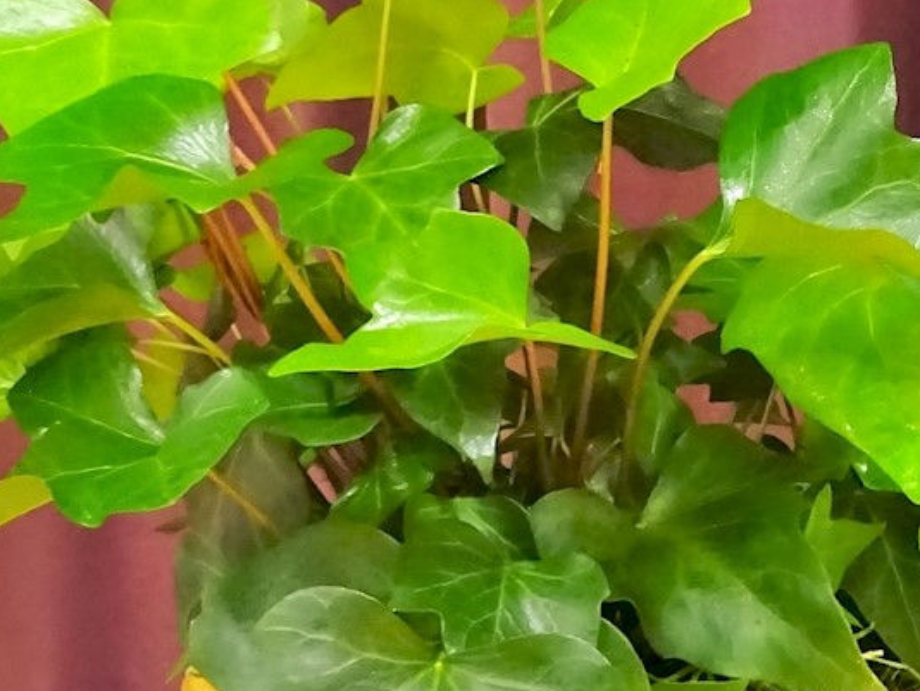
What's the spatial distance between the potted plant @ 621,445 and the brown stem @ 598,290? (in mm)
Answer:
around 49 mm
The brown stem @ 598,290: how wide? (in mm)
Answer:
around 3 mm
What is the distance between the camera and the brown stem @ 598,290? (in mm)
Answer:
around 565 mm
